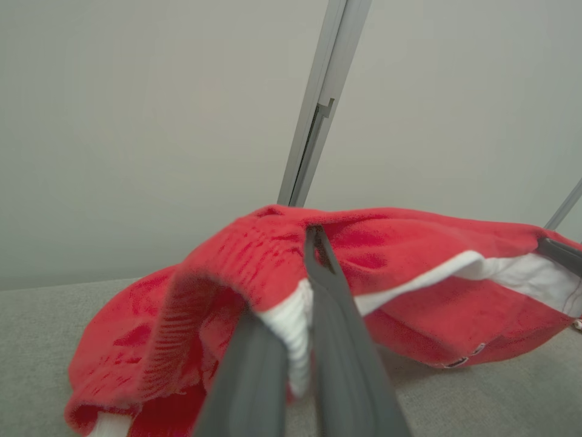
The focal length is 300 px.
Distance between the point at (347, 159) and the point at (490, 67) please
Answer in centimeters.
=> Straight line: 34.0 cm.
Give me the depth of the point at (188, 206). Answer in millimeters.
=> Roughly 525 mm from the viewpoint.
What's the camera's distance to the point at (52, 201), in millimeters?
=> Roughly 455 mm from the viewpoint.
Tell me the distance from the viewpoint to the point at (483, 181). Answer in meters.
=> Its depth is about 0.739 m.
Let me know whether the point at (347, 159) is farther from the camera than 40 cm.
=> yes
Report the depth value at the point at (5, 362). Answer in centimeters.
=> Somewhere near 21.0 cm.
